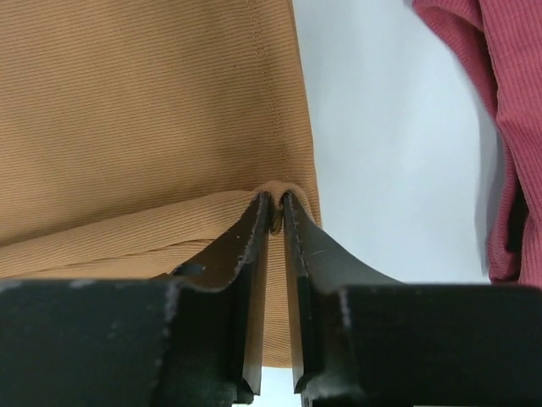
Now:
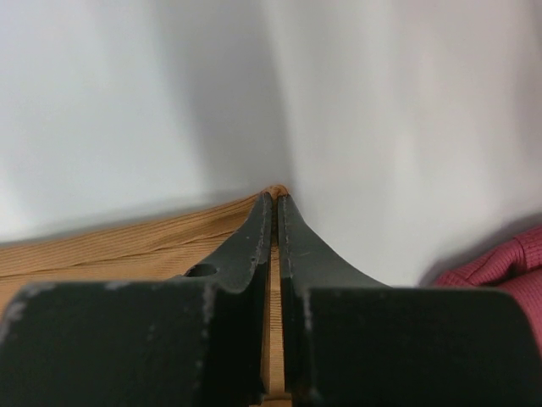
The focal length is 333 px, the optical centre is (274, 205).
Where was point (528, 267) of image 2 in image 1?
out of view
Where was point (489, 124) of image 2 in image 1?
out of view
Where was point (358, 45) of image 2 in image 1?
out of view
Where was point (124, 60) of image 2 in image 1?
out of view
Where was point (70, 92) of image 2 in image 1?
out of view
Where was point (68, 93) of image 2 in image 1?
out of view
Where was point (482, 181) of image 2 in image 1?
out of view
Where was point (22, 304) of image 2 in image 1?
on the gripper
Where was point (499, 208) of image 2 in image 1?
out of view
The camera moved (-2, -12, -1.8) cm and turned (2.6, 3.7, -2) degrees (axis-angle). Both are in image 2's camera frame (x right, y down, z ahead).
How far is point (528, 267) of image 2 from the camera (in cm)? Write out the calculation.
Same point in image 1: out of view, so can't triangulate
Estimated depth: about 14.5 cm
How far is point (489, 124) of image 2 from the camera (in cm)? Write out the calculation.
Same point in image 1: out of view, so can't triangulate
Estimated depth: about 14.1 cm
